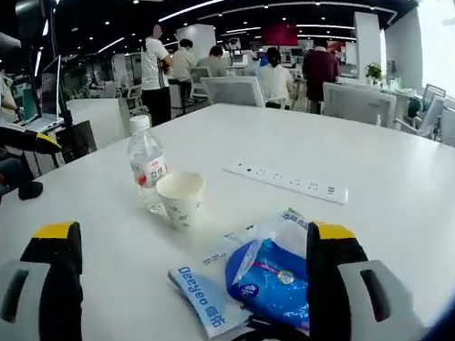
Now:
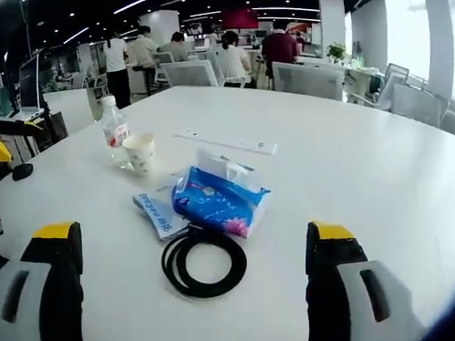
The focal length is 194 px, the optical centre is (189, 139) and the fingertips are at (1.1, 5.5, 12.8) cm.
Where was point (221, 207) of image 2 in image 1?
[302, 300]
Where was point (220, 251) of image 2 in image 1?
out of view
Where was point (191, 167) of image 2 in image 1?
[264, 239]
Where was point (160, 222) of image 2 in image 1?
[208, 313]
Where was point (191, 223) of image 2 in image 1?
[255, 317]
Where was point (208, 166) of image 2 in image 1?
[288, 240]
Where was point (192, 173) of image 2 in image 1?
[264, 249]
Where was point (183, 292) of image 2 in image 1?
out of view
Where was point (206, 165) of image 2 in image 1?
[285, 239]
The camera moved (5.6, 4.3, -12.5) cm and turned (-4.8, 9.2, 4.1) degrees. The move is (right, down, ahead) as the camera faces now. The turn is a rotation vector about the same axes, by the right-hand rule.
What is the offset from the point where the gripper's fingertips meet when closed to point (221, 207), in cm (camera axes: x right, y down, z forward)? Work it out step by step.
Same point in image 1: (302, 300)
Lens distortion: too large to triangulate
Depth ≈ 27.0 cm
Right of the camera ≈ 4.7 cm
Down from the camera ≈ 10.1 cm
From the fingertips = (right, down, depth) - fingertips = (4.7, 10.1, 27.0) - (1.1, 5.5, 12.8) = (3.6, 4.6, 14.2) cm
Between the fingers? no
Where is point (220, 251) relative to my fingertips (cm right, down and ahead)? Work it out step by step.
Same point in image 1: out of view, so can't triangulate
Depth ≈ 24.9 cm
Right of the camera ≈ 4.6 cm
Down from the camera ≈ 16.6 cm
From the fingertips = (right, down, depth) - fingertips = (4.6, 16.6, 24.9) - (1.1, 5.5, 12.8) = (3.5, 11.1, 12.1) cm
Between the fingers? no
